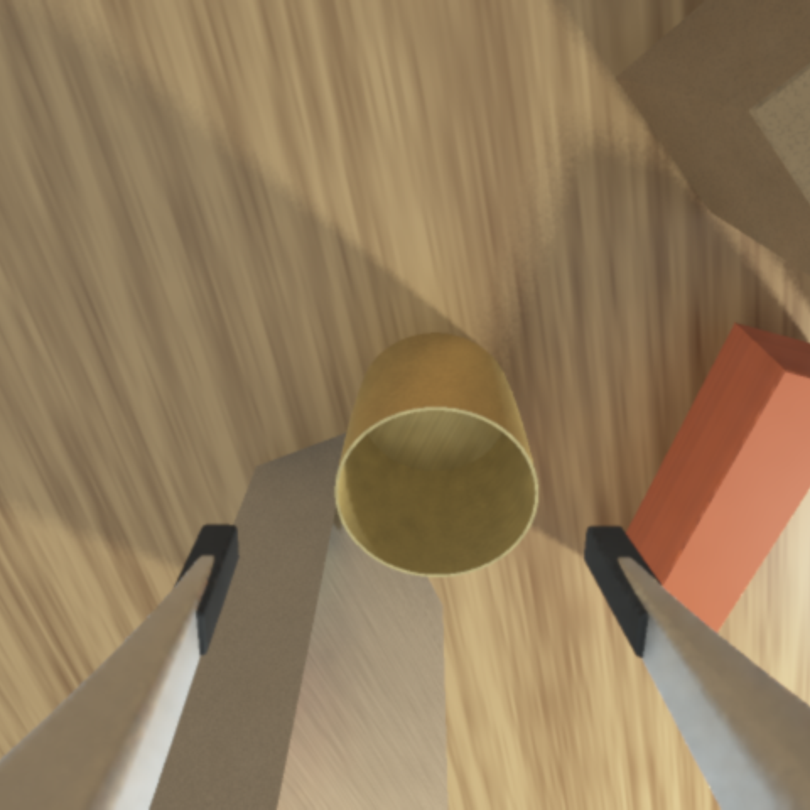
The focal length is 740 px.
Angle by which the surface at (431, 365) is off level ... 88 degrees
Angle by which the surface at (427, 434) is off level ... 0 degrees
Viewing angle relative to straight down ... 27 degrees
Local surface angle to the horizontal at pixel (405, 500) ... 88 degrees
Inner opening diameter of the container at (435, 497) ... 7.5 centimeters
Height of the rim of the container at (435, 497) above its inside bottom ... 7.5 centimeters
